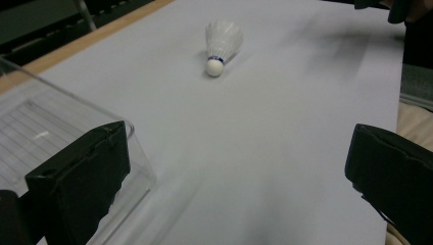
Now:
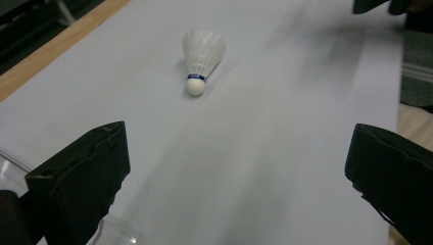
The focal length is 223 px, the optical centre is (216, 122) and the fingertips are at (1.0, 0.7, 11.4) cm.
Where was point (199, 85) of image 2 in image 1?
[218, 67]
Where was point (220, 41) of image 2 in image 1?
[239, 31]
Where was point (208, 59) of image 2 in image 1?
[228, 45]
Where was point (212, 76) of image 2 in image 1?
[230, 63]
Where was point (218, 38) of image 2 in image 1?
[237, 29]
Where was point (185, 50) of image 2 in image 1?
[207, 39]
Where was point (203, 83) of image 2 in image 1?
[222, 65]
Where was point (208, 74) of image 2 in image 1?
[227, 59]
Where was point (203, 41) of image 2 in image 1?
[225, 29]
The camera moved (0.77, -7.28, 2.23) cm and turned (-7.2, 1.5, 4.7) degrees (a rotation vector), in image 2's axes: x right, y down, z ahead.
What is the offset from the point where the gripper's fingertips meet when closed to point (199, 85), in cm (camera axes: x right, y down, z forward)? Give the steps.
Match in image 1: (218, 67)
Lens distortion: small
With the camera's turn undone = (218, 67) rotated by (7.2, -1.5, -4.7) degrees = (206, 36)
Shift in y = 36 - 85 = -49 px
Pixels from centre = 36 - 122 = -86 px
Depth = (focal length · move down - pixels from centre · move ahead) / shift = (223 · (-7.28) - (-86) · 2.23) / (-49) = (-1623.44 - (-191.78)) / (-49) = -1431.66 / (-49) = 29.2 cm
Right of the camera = (x - centre x) · depth / focal length = (199 - 216) · 29.2 / 223 = -2.2 cm
Down from the camera = (y - centre y) · depth / focal length = (85 - 122) · 29.2 / 223 = -4.8 cm
From the fingertips = (right, down, depth) - fingertips = (-2.2, -4.8, 29.2) - (1.0, 0.7, 11.4) = (-3.2, -5.5, 17.8) cm
Would the fingertips close on that exact spot? no
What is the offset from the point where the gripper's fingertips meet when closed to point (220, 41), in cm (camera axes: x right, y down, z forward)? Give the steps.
Match in image 1: (239, 31)
Lens distortion: small
With the camera's turn undone = (239, 31) rotated by (7.2, -1.5, -4.7) degrees = (225, -5)
Shift in y = -5 - 41 = -46 px
Pixels from centre = -5 - 122 = -127 px
Depth = (focal length · move down - pixels from centre · move ahead) / shift = (223 · (-7.28) - (-127) · 2.23) / (-46) = (-1623.44 - (-283.21)) / (-46) = -1340.23 / (-46) = 29.1 cm
Right of the camera ≈ 0.4 cm
Down from the camera ≈ -10.7 cm
From the fingertips = (right, down, depth) - fingertips = (0.4, -10.7, 29.1) - (1.0, 0.7, 11.4) = (-0.6, -11.4, 17.7) cm
Would the fingertips close on that exact spot? no
